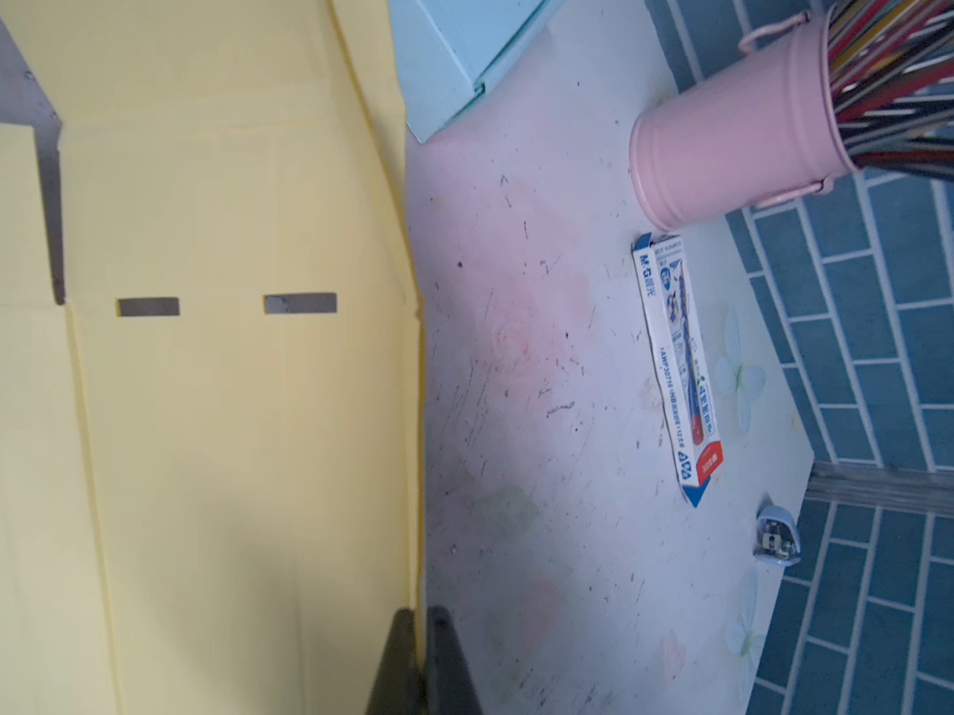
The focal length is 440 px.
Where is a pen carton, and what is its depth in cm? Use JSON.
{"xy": [680, 370], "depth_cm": 34.2}
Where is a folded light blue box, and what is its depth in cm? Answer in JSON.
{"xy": [462, 39], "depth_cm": 19.6}
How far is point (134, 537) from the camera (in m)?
0.128
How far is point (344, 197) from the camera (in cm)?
10.9
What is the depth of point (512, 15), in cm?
21.4
